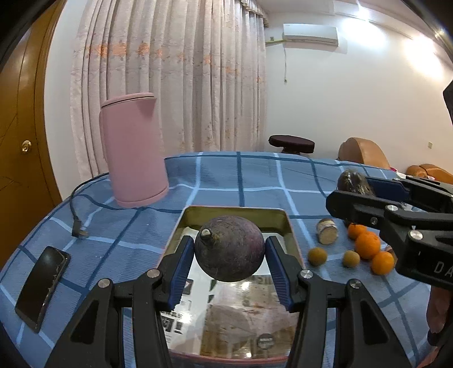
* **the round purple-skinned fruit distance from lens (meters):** 0.103
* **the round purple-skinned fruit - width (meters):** 0.047
